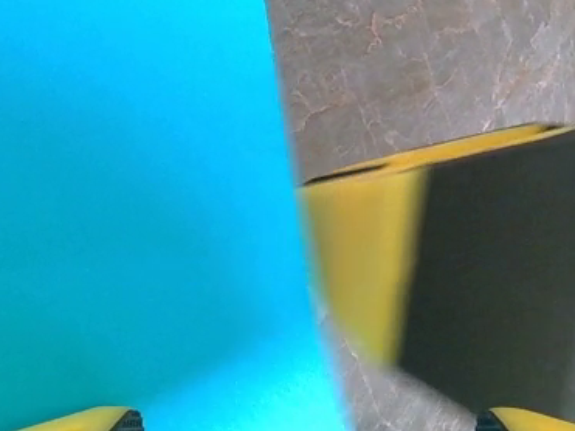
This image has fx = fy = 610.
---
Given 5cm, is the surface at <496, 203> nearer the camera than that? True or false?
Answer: False.
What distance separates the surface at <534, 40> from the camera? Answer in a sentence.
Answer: Relative to the camera, the surface at <534, 40> sits at a depth of 29.4cm.
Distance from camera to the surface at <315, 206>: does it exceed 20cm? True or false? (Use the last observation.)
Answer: False.
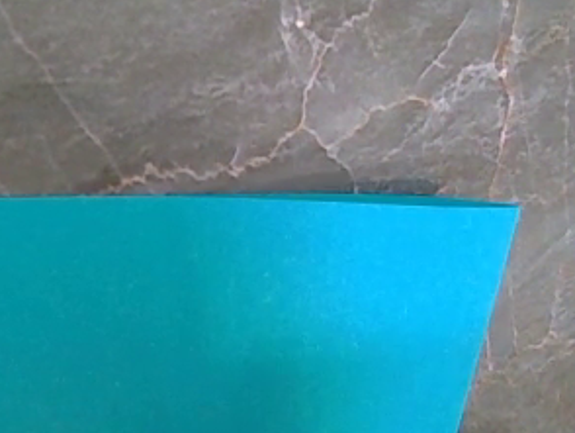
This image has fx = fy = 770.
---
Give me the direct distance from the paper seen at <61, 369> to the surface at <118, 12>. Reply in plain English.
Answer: Straight-line distance, the paper seen at <61, 369> to the surface at <118, 12>: 3.6cm.
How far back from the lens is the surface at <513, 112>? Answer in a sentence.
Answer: The surface at <513, 112> is at a depth of 10.8cm.
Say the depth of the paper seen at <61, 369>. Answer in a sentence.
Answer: The paper seen at <61, 369> is at a depth of 7.6cm.
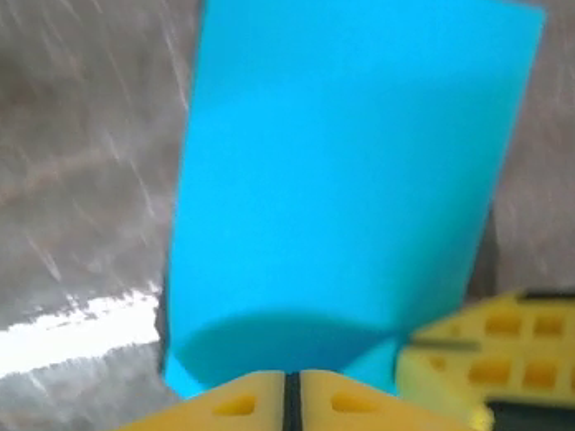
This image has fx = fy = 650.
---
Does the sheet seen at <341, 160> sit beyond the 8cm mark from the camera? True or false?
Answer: True.
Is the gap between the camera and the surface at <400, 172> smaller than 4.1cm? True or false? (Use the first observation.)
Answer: False.
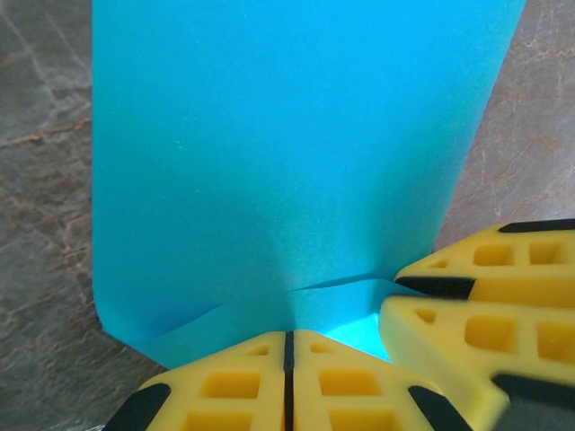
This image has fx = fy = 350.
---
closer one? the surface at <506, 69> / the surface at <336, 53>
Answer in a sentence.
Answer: Of the surface at <506, 69> and the surface at <336, 53>, the one in front from the camera's view is the surface at <336, 53>.
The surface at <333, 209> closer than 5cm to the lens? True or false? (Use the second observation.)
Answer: False.
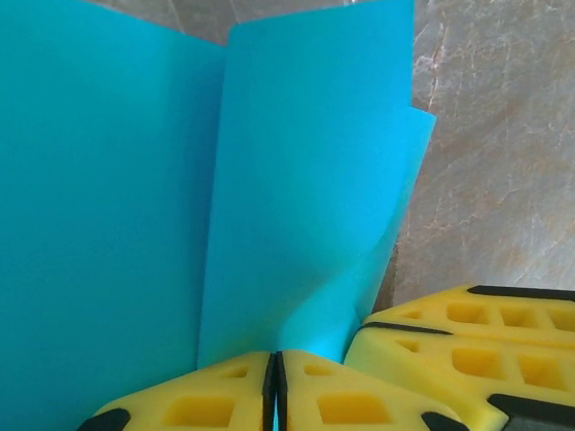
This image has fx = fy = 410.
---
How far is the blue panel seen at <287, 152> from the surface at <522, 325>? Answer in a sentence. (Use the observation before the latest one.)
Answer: The surface at <522, 325> lies at a distance from the blue panel seen at <287, 152> of about 6.2cm.
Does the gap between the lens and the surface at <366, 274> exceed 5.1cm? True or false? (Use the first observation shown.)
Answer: True.
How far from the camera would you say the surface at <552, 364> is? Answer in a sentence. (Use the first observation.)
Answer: The surface at <552, 364> lies at roughly 9.9cm from the camera.
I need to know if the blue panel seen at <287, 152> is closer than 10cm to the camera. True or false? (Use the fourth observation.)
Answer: True.
